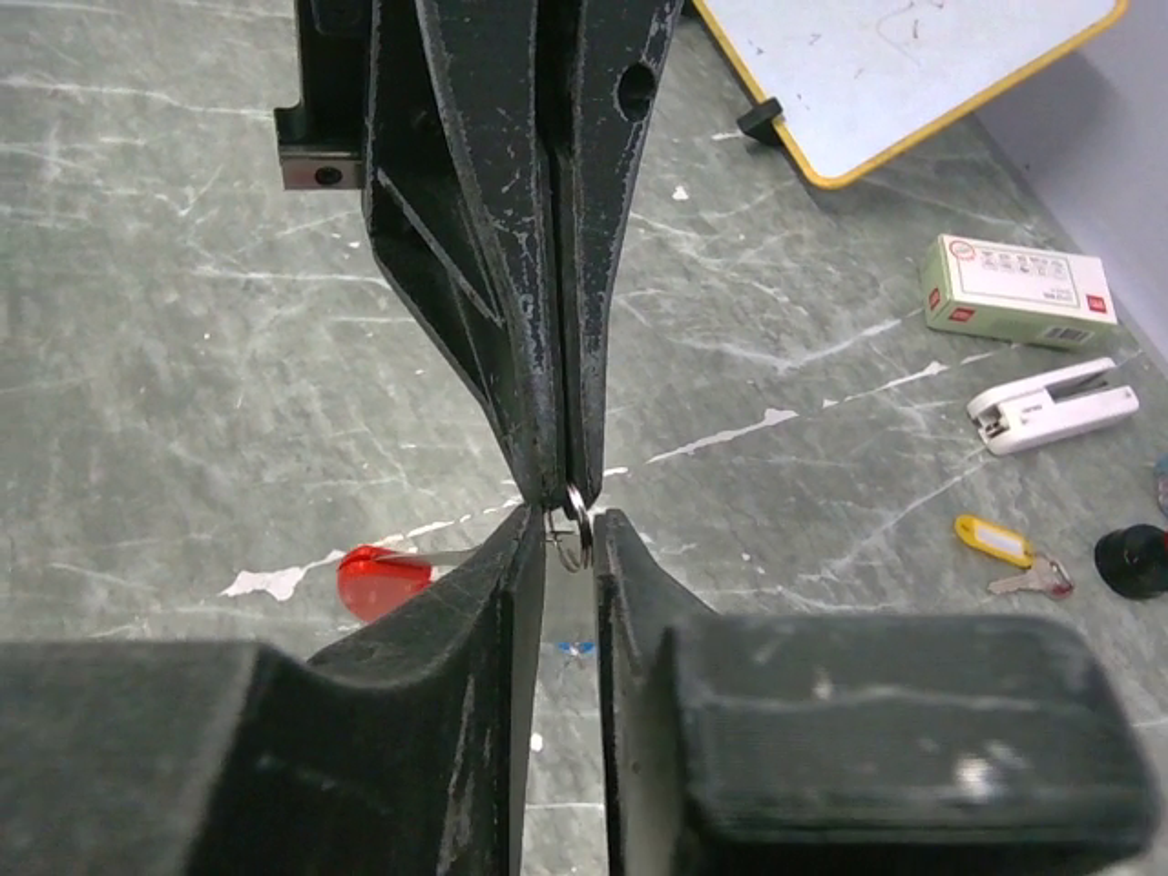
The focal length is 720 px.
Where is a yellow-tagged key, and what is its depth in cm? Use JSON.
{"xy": [982, 537], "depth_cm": 40.9}
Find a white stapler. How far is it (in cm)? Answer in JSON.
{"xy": [1064, 402], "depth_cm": 43.3}
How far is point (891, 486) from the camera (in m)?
0.422
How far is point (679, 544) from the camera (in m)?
0.388
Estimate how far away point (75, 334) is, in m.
0.393
